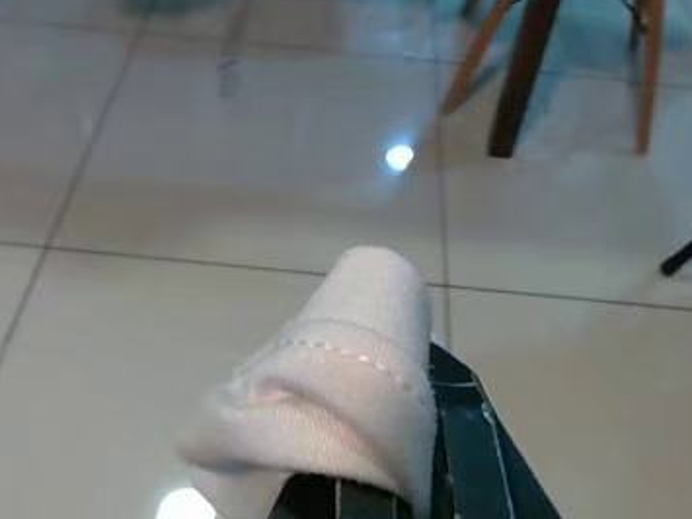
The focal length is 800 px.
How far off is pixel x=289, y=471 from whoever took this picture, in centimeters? It's 7.3 centimeters away.
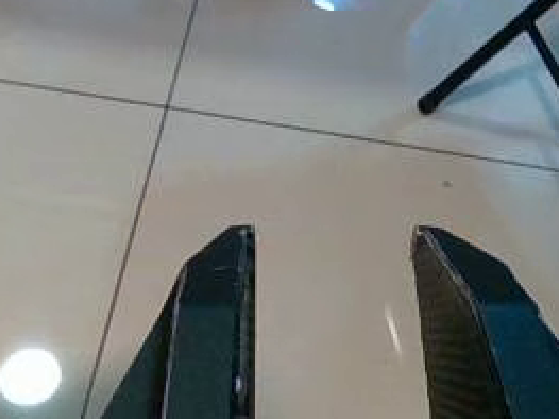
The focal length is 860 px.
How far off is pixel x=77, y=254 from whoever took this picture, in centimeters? It's 94.2 centimeters away.
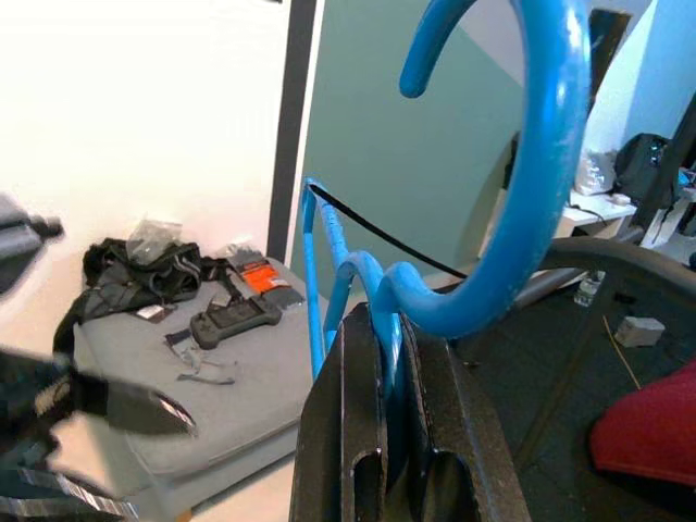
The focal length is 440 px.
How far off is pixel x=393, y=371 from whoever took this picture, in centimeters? It's 7.8 centimeters away.
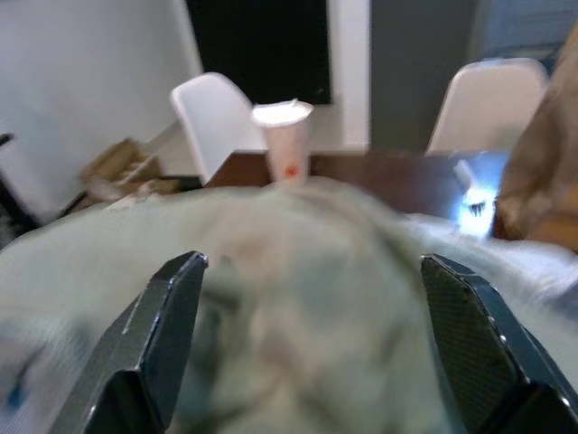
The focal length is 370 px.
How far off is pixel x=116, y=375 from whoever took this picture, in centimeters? It's 6.6 centimeters away.
